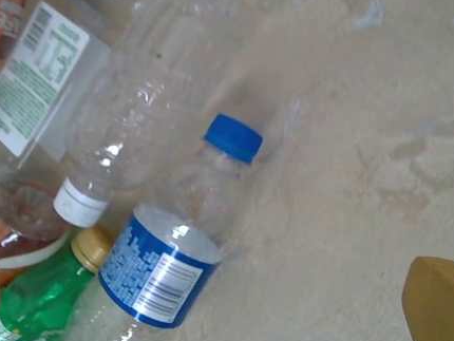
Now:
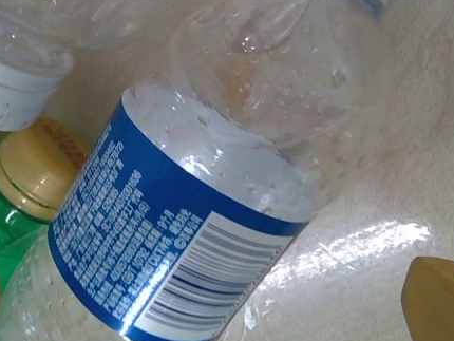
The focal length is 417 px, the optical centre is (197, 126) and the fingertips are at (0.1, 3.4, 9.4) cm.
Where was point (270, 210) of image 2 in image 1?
[191, 255]
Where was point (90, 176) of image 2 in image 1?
[118, 243]
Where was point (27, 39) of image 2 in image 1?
[96, 185]
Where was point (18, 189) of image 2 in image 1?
[85, 257]
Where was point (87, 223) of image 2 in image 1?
[115, 262]
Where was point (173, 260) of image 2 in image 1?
[149, 274]
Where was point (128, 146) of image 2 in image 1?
[134, 227]
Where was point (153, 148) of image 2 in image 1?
[143, 228]
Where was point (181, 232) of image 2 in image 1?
[151, 262]
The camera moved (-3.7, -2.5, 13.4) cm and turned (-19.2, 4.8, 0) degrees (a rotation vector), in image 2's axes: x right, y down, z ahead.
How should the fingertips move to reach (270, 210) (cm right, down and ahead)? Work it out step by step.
In image 1: (191, 255)
Lens distortion: small
Without the rotation = (191, 255) rotated by (19.2, -4.8, 0) degrees = (157, 112)
Disparity in x = 157 - 270 = -113 px
Pixels from centre = 157 - 197 = -40 px
Depth = (focal length * move right - pixels from centre * move ahead) / disparity = (417 * (-3.7) - (-40) * 13.4) / (-113) = (-1542.9 - (-536)) / (-113) = -1006.9 / (-113) = 8.9 cm
Right of the camera = (x - centre x) * depth / focal length = (270 - 197) * 8.9 / 417 = 1.6 cm
Down from the camera = (y - centre y) * depth / focal length = (210 - 126) * 8.9 / 417 = 1.8 cm
Offset = (right, down, depth) - fingertips = (1.6, 1.8, 8.9) - (0.1, 3.4, 9.4) = (1.5, -1.6, -0.5) cm
Between the fingers? maybe
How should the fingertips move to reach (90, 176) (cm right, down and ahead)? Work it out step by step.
In image 1: (118, 243)
Lens distortion: small
Without the rotation = (118, 243) rotated by (19.2, -4.8, 0) degrees = (84, 101)
Disparity in y = 101 - 176 = -75 px
Pixels from centre = 101 - 126 = -25 px
Depth = (focal length * move down - pixels from centre * move ahead) / disparity = (417 * (-2.5) - (-25) * 13.4) / (-75) = (-1042.5 - (-335)) / (-75) = -707.5 / (-75) = 9.4 cm
Right of the camera = (x - centre x) * depth / focal length = (90 - 197) * 9.4 / 417 = -2.4 cm
Down from the camera = (y - centre y) * depth / focal length = (176 - 126) * 9.4 / 417 = 1.1 cm
Offset = (right, down, depth) - fingertips = (-2.4, 1.1, 9.4) - (0.1, 3.4, 9.4) = (-2.5, -2.3, 0.0) cm
Between the fingers? no
